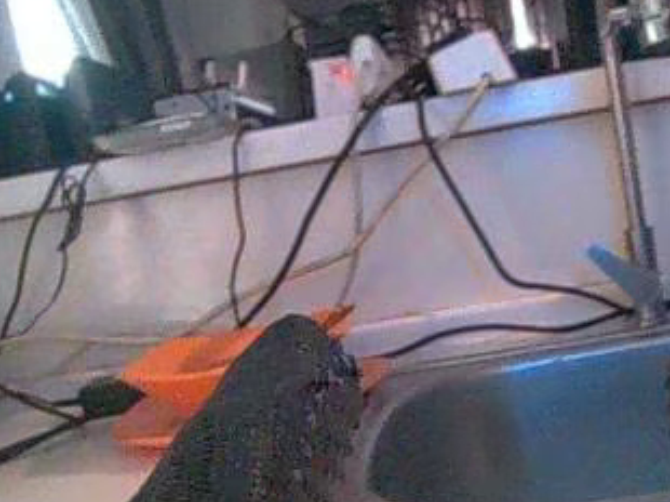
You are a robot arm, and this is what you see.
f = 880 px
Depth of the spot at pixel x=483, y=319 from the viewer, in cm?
Maybe 82.6 cm.
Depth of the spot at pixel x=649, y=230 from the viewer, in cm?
It's roughly 75.0 cm from the lens.
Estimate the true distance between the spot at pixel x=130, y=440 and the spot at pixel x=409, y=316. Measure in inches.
Around 12.0 in.
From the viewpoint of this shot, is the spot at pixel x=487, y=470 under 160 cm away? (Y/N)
Y
